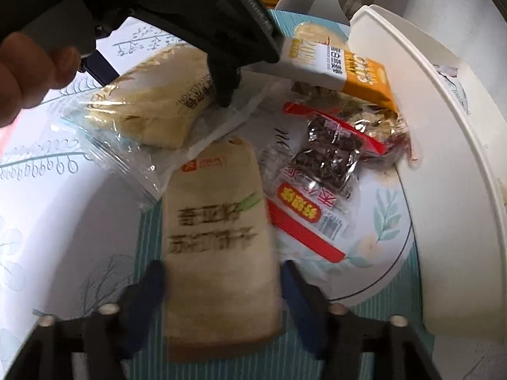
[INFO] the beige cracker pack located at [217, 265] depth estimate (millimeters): 115
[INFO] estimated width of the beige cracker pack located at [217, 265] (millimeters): 61
